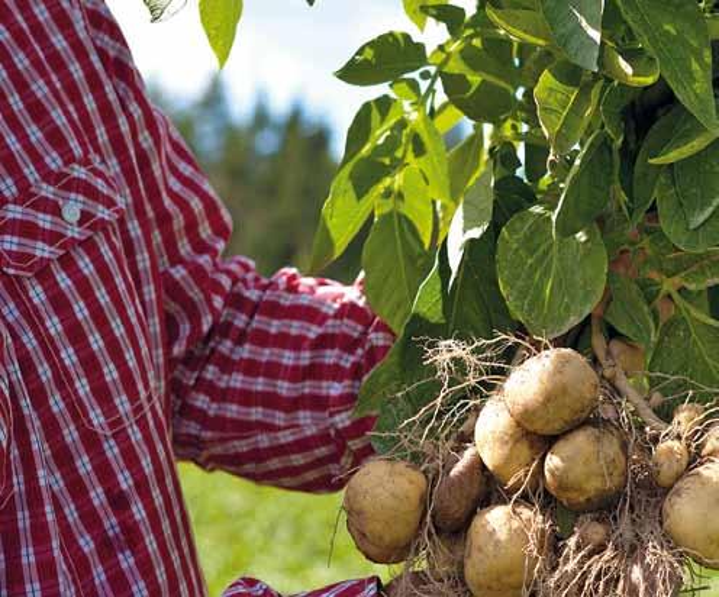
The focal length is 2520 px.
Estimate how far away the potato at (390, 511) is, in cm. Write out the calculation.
Endpoints: (386, 458), (386, 564)
True span ≈ 5.9 cm
Apparent span = 564 − 458 = 106 px
Distance from the camera = focal length × true span / apparent span = 2520 × 5.9 / 106 = 140.3 cm
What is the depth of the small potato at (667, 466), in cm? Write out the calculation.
Endpoints: (668, 439), (668, 488)
True span ≈ 2.7 cm
Apparent span = 488 − 439 = 49 px
Distance from the camera = focal length × true span / apparent span = 2520 × 2.7 / 49 = 138.9 cm
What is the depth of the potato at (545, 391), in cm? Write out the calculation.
Endpoints: (502, 391), (599, 391)
True span ≈ 5.3 cm
Apparent span = 599 − 502 = 97 px
Distance from the camera = focal length × true span / apparent span = 2520 × 5.3 / 97 = 137.7 cm
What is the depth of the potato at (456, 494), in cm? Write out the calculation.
Endpoints: (481, 459), (436, 527)
True span ≈ 4.5 cm
Apparent span = √((481 − 436)² + (527 − 459)²) = 82 px
Distance from the camera = focal length × true span / apparent span = 2520 × 4.5 / 82 = 138.3 cm
